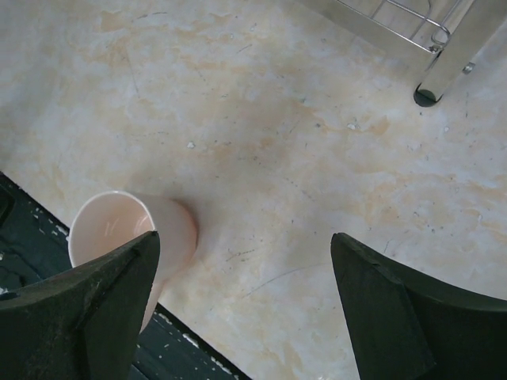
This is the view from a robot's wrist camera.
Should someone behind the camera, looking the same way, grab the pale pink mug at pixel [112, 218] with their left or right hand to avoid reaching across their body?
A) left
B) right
A
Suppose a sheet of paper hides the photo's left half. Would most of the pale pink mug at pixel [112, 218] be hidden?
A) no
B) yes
B
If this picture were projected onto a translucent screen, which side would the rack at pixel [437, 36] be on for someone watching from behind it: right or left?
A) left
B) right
A
